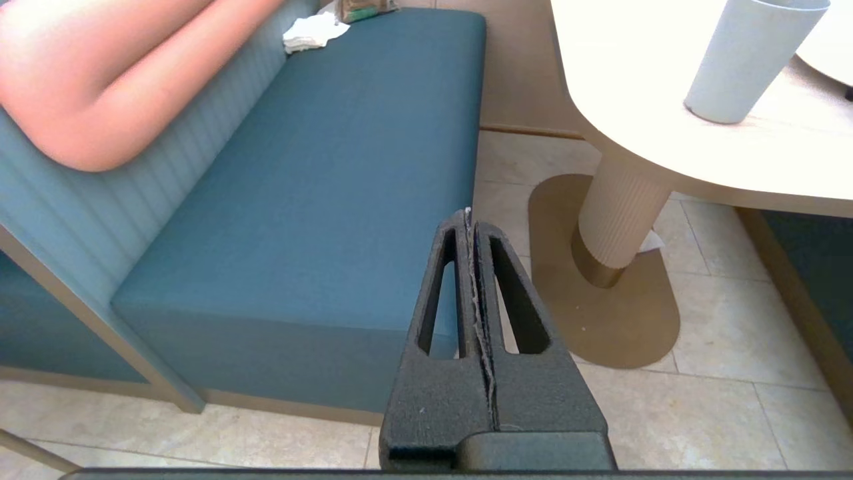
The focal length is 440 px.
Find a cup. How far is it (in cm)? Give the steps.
Position in the image: (762, 31)
Edges: (717, 25), (780, 71)
Size in the image = √((780 - 717)² + (71 - 25)²) = 78 px
Actual size ≈ 7.1 cm
Depth = focal length · actual size / size in the image = 440 · 7.1 / 78 = 40.1 cm
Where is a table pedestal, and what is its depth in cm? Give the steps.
Position in the image: (602, 284)
Edges: (596, 174), (611, 367)
Size in the image = √((611 - 596)² + (367 - 174)²) = 194 px
Actual size ≈ 48.5 cm
Depth = focal length · actual size / size in the image = 440 · 48.5 / 194 = 110.0 cm
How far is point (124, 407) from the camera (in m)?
0.99
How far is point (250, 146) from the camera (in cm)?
87.2
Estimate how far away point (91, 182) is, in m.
0.58
